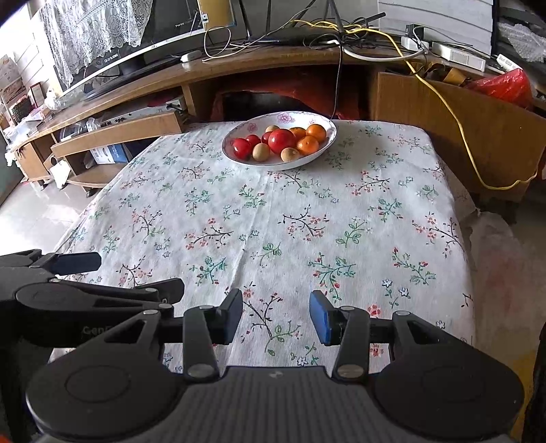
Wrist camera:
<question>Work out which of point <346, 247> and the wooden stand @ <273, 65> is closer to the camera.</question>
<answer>point <346, 247></answer>
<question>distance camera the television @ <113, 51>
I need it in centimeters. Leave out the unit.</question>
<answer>55.3</answer>
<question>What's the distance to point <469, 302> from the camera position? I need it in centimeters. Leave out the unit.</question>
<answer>18.0</answer>
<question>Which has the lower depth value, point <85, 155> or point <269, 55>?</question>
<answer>point <269, 55></answer>
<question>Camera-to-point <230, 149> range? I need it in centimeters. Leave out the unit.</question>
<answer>38.3</answer>
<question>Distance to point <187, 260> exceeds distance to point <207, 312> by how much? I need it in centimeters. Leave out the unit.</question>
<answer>18.7</answer>
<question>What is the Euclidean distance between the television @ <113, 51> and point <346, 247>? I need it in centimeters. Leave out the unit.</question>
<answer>93.9</answer>
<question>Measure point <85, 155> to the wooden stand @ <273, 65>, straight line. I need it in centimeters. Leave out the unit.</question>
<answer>87.2</answer>
